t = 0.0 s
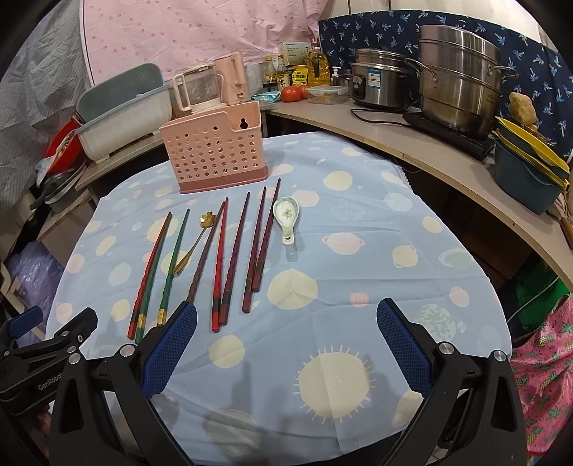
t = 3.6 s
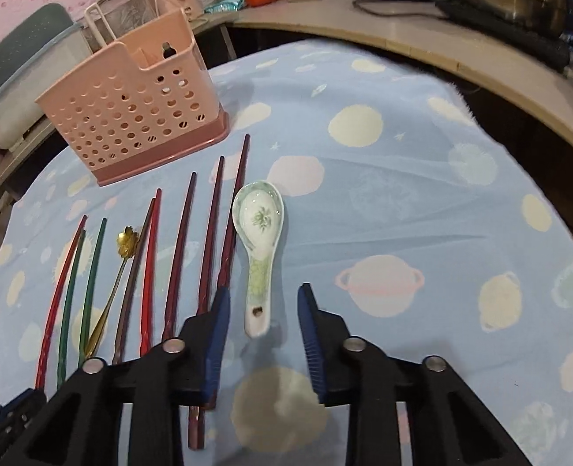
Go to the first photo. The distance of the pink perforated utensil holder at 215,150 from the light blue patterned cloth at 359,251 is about 29.1 centimeters.
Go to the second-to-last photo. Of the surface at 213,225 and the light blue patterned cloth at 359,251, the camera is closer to the light blue patterned cloth at 359,251.
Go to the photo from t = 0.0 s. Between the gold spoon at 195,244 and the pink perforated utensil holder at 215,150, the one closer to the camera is the gold spoon.
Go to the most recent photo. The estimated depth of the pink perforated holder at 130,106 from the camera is 21.6 centimeters.
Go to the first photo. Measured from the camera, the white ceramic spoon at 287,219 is 31.3 centimeters away.
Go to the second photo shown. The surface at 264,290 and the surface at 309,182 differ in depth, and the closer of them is the surface at 264,290.
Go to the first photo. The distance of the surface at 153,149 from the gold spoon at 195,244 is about 57.7 centimeters.
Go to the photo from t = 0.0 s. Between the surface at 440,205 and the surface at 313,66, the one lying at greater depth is the surface at 313,66.
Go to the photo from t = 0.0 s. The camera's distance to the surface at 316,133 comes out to 61.2 centimeters.
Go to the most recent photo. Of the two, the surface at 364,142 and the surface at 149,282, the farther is the surface at 364,142.
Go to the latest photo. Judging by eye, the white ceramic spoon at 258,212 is 19.6 centimeters from the camera.
